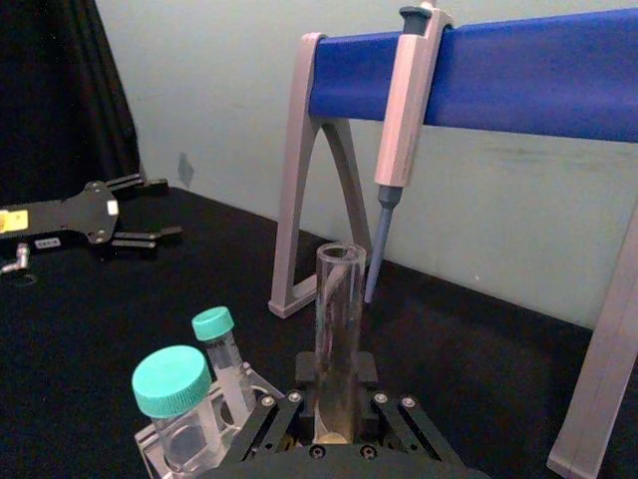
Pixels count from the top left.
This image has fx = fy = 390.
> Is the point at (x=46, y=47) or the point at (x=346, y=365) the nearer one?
the point at (x=346, y=365)
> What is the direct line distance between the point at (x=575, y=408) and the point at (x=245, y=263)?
roughly 40.0 centimeters
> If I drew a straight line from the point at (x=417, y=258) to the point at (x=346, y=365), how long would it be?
roughly 37.5 centimeters
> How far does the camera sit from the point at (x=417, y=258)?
roughly 49.1 centimeters
